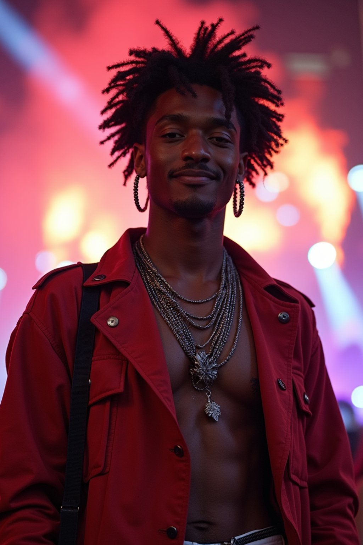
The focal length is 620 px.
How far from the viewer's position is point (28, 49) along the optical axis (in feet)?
11.9

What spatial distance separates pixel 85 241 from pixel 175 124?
1.67 metres

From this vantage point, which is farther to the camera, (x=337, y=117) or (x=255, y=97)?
(x=337, y=117)

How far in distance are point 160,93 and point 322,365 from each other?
3.41 ft

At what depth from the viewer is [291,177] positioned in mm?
3799

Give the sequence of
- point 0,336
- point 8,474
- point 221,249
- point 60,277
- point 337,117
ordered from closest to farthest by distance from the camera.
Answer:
1. point 8,474
2. point 60,277
3. point 221,249
4. point 0,336
5. point 337,117

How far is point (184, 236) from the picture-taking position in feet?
6.45

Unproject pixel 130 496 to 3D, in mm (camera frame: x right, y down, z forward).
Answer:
(-124, 544, 1507)

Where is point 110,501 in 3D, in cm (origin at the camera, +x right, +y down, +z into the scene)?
(-17, 55, 148)

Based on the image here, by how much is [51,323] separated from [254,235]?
7.26ft

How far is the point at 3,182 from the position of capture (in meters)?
3.42

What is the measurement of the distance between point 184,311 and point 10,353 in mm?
513

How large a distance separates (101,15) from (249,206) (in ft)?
4.81

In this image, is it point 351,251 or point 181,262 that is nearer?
point 181,262

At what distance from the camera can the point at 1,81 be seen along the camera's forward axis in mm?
3559

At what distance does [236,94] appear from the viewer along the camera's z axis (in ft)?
6.89

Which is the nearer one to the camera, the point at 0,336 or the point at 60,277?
the point at 60,277

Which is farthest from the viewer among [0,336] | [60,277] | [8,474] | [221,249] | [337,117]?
[337,117]

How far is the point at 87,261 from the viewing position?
3428 mm

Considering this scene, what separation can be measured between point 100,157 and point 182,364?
2.13 m

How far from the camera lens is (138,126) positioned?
6.91 ft

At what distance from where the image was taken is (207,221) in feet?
6.48

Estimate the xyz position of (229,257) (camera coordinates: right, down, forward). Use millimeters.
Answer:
(167, -51, 2145)
